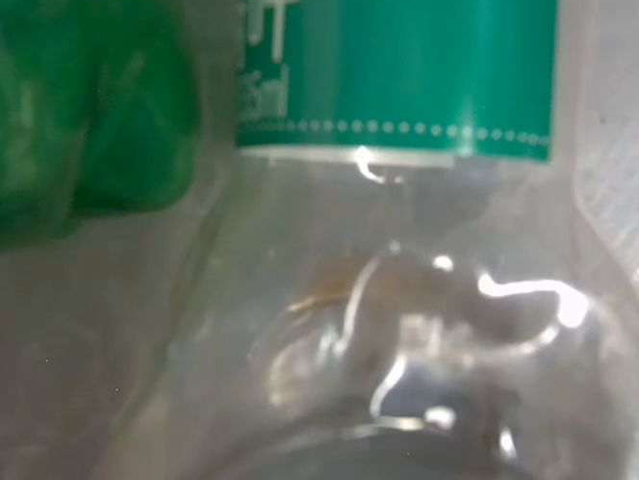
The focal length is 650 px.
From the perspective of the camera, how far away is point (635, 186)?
99mm

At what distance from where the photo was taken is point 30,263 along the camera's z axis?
4.49 inches

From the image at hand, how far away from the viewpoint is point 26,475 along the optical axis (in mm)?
120

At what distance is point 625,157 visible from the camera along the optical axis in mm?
98
